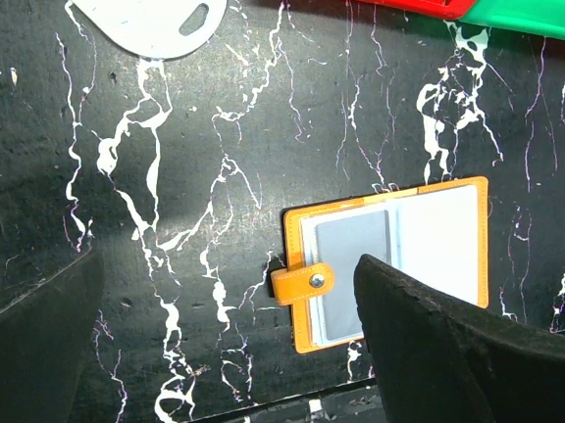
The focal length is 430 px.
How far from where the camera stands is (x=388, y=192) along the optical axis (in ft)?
0.997

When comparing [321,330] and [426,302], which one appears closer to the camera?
[426,302]

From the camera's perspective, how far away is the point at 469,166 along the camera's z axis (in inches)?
12.94

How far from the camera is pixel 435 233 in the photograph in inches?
12.60

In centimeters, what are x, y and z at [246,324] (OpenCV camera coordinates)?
(-2.5, 7.6, 28.6)

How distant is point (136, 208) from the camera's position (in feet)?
0.803

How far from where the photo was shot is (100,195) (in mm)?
236

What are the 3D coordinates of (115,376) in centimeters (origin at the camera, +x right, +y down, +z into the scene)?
(-10.6, 10.5, 25.9)

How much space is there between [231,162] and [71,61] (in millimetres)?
106

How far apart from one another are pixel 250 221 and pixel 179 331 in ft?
0.278

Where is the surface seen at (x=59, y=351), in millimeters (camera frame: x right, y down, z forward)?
(-59, 37, 106)

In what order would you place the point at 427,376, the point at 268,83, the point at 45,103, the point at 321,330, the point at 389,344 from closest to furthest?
the point at 427,376 → the point at 389,344 → the point at 45,103 → the point at 268,83 → the point at 321,330

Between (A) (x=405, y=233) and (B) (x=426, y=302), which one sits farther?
(A) (x=405, y=233)

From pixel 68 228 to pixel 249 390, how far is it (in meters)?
0.166

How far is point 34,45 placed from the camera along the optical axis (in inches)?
8.23

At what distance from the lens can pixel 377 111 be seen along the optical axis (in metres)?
0.292

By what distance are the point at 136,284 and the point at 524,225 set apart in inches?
11.90

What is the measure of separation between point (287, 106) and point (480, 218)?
0.171 meters

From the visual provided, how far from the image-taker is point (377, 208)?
0.297m

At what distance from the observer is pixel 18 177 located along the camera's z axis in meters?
0.218

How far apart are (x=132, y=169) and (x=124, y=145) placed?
15 mm

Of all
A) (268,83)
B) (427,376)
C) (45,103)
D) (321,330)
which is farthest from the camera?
(321,330)

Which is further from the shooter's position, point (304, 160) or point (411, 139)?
point (411, 139)
